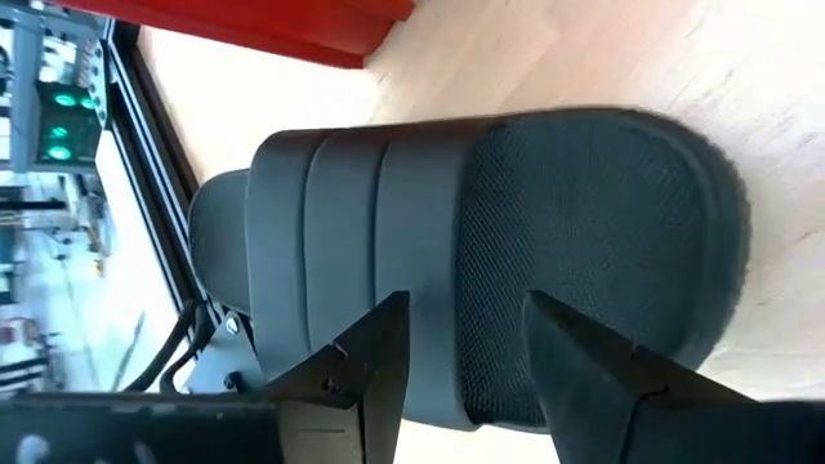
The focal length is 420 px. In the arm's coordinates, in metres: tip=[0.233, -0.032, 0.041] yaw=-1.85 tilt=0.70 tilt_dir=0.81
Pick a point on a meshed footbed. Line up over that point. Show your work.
Meshed footbed: at (593, 205)
Going straight down, the gripper lands at: (454, 308)
Gap right in the picture ≈ 0.029 m
Gap up in the picture ≈ 0.026 m
Picture right, in the arm's axes = (cos(yaw), sin(yaw)) = (cos(-1.85), sin(-1.85)) = (-0.276, -0.961)
Picture up, in the arm's axes = (-sin(yaw), cos(yaw)) = (0.961, -0.276)
Move = gap right × picture right + gap up × picture up = 0.029 × (-0.276, -0.961) + 0.026 × (0.961, -0.276) = (0.017, -0.035) m
Goal = tip + move = (0.233, -0.032) + (0.017, -0.035) = (0.250, -0.067) m
Distance to move = √(0.017² + (-0.035)²) = 0.039 m
Already lined up (within 0.02 m)? 0.039 ≥ 0.02, so no
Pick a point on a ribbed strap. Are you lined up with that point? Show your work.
Ribbed strap: at (348, 221)
Going straight down, the gripper lands at: (454, 308)
Gap right in the picture ≈ -0.033 m
Gap up in the picture ≈ 0.023 m
Picture right, in the arm's axes = (cos(yaw), sin(yaw)) = (cos(-1.85), sin(-1.85)) = (-0.276, -0.961)
Picture up, in the arm's axes = (-sin(yaw), cos(yaw)) = (0.961, -0.276)
Move = gap right × picture right + gap up × picture up = -0.033 × (-0.276, -0.961) + 0.023 × (0.961, -0.276) = (0.031, 0.025) m
Goal = tip + move = (0.233, -0.032) + (0.031, 0.025) = (0.264, -0.007) m
Distance to move = √(0.031² + 0.025²) = 0.040 m
Lined up (within 0.02 m)? 0.040 ≥ 0.02, so no
